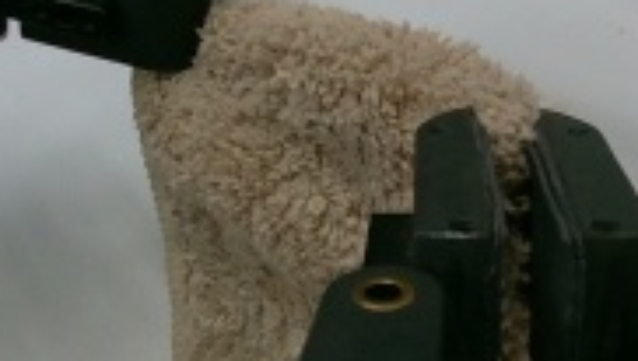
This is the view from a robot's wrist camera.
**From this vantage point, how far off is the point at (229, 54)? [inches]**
6.6 inches

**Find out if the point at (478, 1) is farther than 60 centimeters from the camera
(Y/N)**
N

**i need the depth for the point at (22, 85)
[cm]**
41.2 centimeters

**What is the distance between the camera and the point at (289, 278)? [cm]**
16.0 centimeters

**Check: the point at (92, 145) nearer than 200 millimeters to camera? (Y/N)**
N

